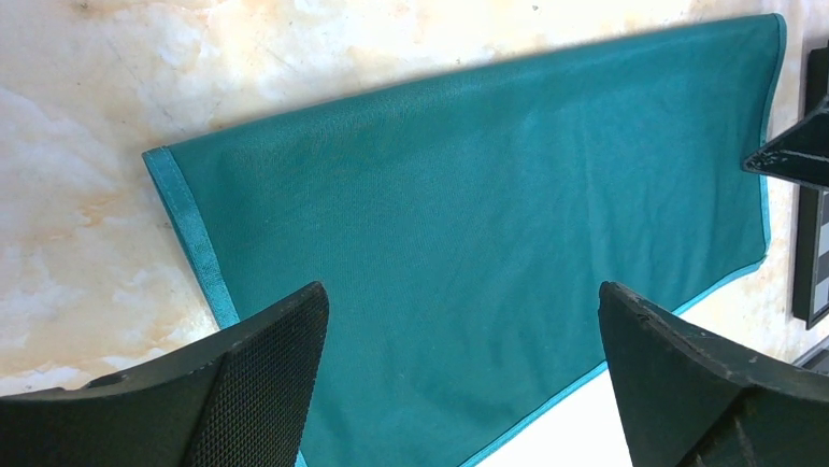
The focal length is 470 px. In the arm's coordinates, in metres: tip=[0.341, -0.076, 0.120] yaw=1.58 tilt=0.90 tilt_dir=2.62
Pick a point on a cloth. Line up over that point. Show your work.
Cloth: at (476, 190)
Going straight down, the gripper lands at: (354, 249)
Gap right in the picture: about 0.074 m
Gap up in the picture: about 0.028 m
Picture right, in the arm's axes = (cos(yaw), sin(yaw)) = (cos(1.58), sin(1.58)) = (-0.009, 1.000)
Picture up, in the arm's axes = (-sin(yaw), cos(yaw)) = (-1.000, -0.009)
Move = gap right * picture right + gap up * picture up = 0.074 * (-0.009, 1.000) + 0.028 * (-1.000, -0.009) = (-0.029, 0.074) m
Target = tip + move = (0.341, -0.076) + (-0.029, 0.074) = (0.312, -0.002) m
Length of the move = sqrt((-0.029)^2 + 0.074^2) = 0.079 m
Already lined up (within 0.02 m)? 0.079 >= 0.02, so no
